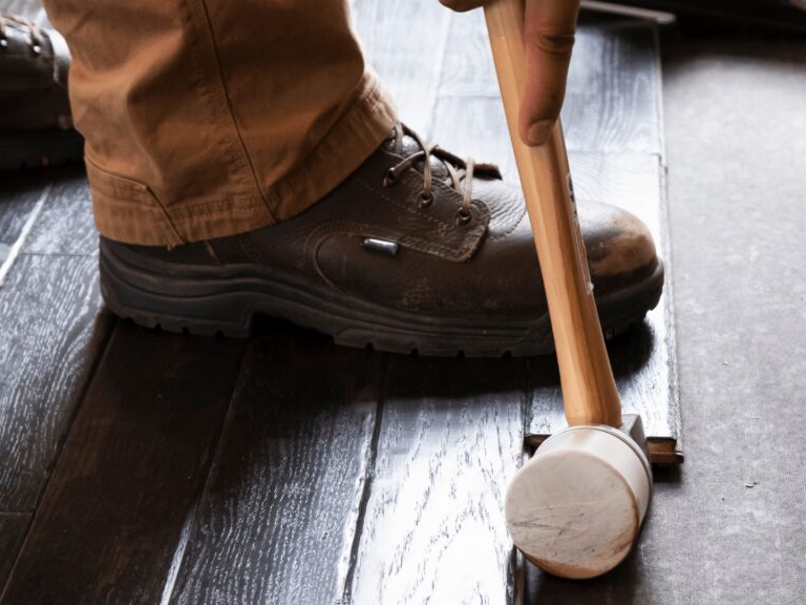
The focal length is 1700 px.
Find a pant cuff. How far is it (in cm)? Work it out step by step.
Position in the image: (248, 213)
Edge pixels: (104, 234), (396, 121)
Apparent span = sqrt((396 - 104)^2 + (234 - 121)^2) = 313 px
True span: about 16.9 cm
Distance = focal length * true span / apparent span = 1700 * 16.9 / 313 = 91.8 cm
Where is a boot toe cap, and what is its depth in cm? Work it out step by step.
Position in the image: (615, 242)
Edge pixels: (580, 204), (642, 271)
Apparent span = sqrt((642 - 580)^2 + (271 - 204)^2) = 91 px
True span: about 4.9 cm
Distance = focal length * true span / apparent span = 1700 * 4.9 / 91 = 91.5 cm
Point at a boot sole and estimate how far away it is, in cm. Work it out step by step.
Position in the image: (332, 314)
Edge pixels: (104, 293), (641, 318)
Apparent span = sqrt((641 - 104)^2 + (318 - 293)^2) = 538 px
True span: about 29.5 cm
Distance = focal length * true span / apparent span = 1700 * 29.5 / 538 = 93.2 cm
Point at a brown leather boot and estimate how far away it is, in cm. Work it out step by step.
Position in the image: (388, 265)
Edge pixels: (100, 273), (655, 252)
Apparent span = sqrt((655 - 100)^2 + (273 - 252)^2) = 555 px
True span: about 30.0 cm
Distance = focal length * true span / apparent span = 1700 * 30.0 / 555 = 91.9 cm
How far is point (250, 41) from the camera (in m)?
0.868
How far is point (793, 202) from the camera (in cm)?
102.5
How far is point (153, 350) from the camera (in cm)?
94.2
